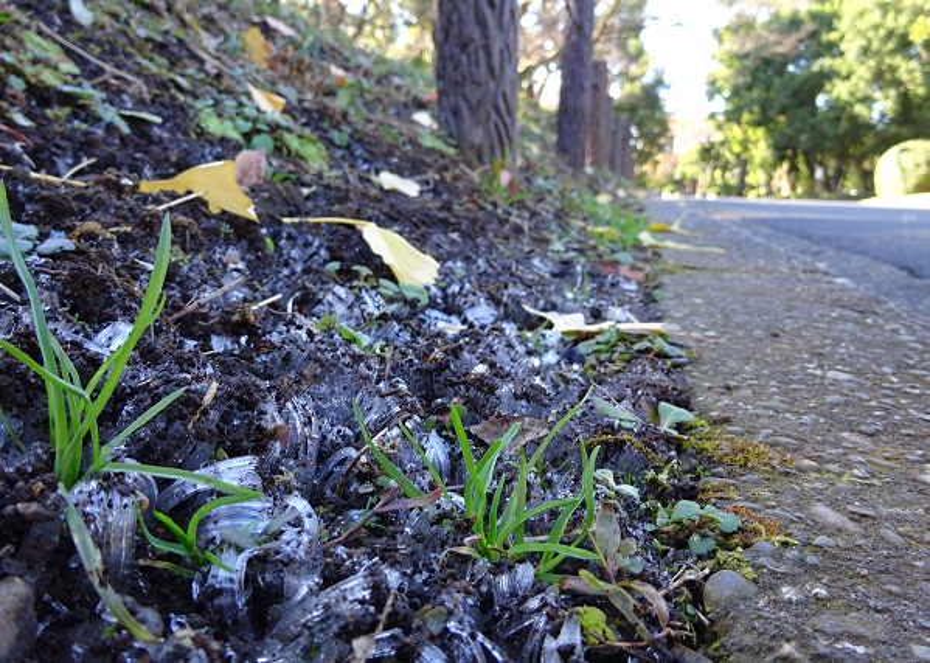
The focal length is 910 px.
[request] I'm trying to figure out how much farther back the twig at x=93, y=59 is than the surface at x=694, y=538. Any idea? Reply in plain English.
[reply] I'd say 36.0 centimetres.
[request] How far from the twig at x=93, y=59 is the fallen leaf at x=387, y=250? Reply in plain English.
[reply] Straight line: 31.6 centimetres.
[request] Does the green grass blade at x=135, y=328 fall at a range of less than 70 centimetres from the camera? (yes/no)
[reply] yes
[request] Estimate the camera's range to the surface at x=447, y=519. Reply in plain English.
[reply] Maybe 35.9 centimetres.
